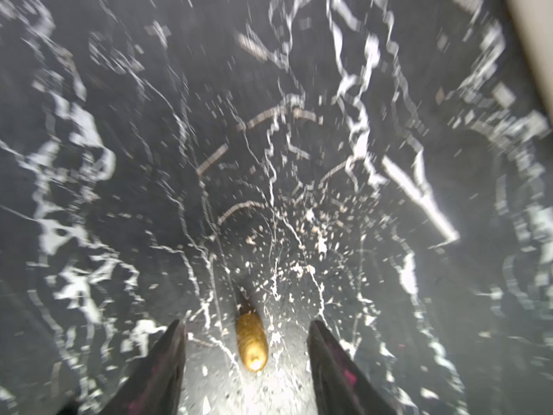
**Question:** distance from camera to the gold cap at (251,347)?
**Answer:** I'd estimate 4.9 in.

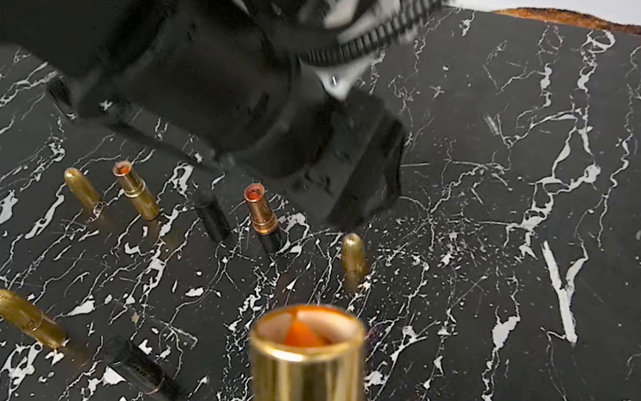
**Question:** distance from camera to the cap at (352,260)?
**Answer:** I'd estimate 14.8 in.

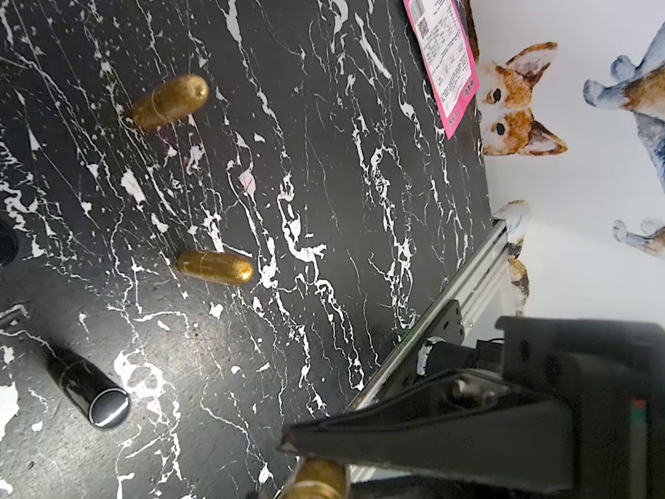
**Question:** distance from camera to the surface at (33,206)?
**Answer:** I'd estimate 8.8 in.

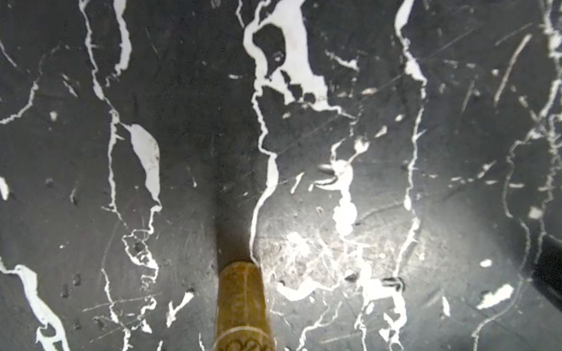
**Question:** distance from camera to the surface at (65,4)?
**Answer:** I'd estimate 3.7 in.

